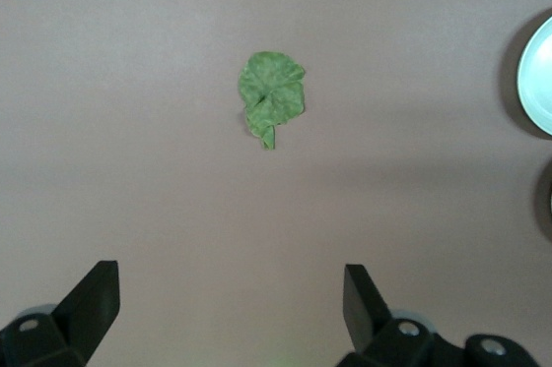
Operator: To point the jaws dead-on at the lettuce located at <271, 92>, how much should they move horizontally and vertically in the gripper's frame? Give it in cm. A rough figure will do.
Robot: 3 centimetres to the right, 10 centimetres up.
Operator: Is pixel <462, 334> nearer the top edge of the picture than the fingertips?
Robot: No.
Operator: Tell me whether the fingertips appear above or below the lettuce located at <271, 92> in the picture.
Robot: Below.
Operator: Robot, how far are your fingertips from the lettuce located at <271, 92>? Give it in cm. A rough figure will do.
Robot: Approx. 44 centimetres.
